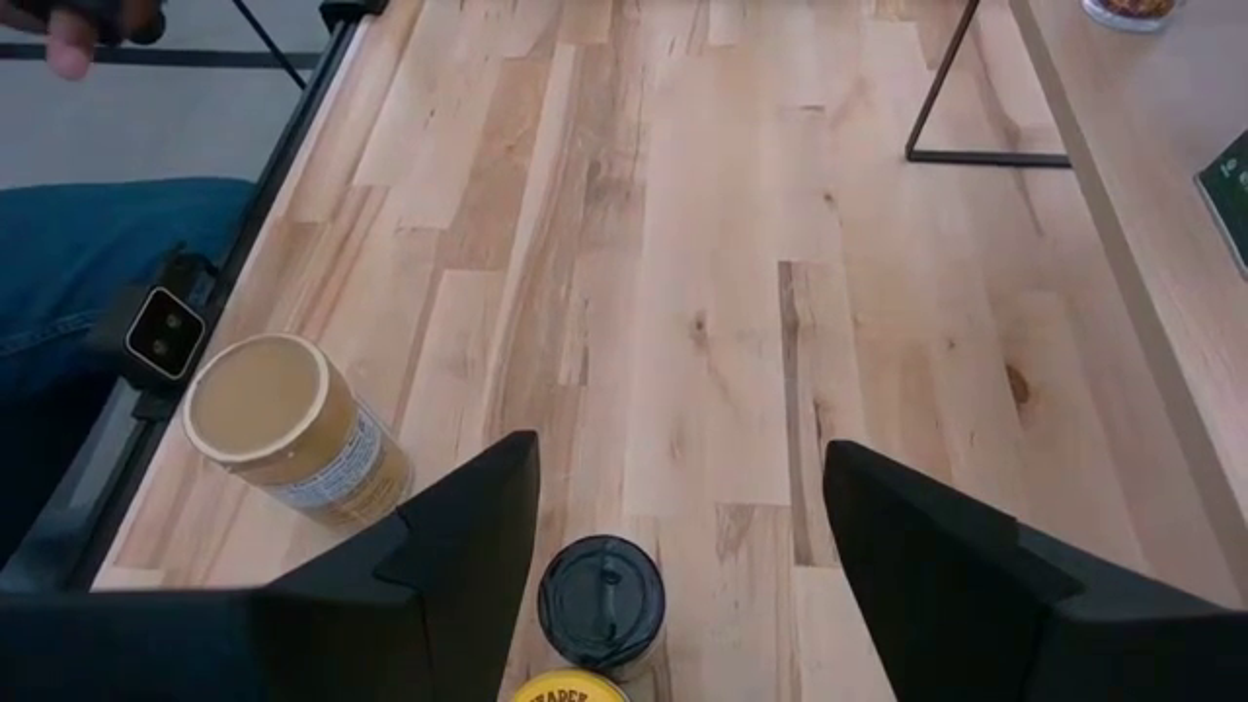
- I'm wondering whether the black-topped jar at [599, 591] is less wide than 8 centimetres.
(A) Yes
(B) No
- A
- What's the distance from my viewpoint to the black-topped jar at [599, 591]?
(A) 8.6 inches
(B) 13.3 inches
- A
